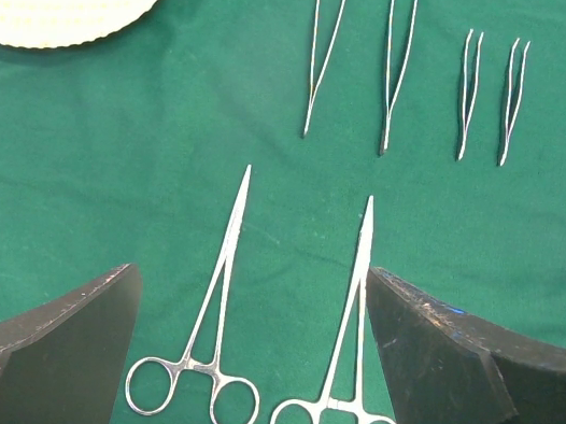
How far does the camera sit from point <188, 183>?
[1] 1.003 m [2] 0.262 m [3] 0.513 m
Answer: 2
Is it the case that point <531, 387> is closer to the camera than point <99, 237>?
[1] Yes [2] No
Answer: 1
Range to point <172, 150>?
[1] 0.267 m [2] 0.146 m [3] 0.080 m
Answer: 1
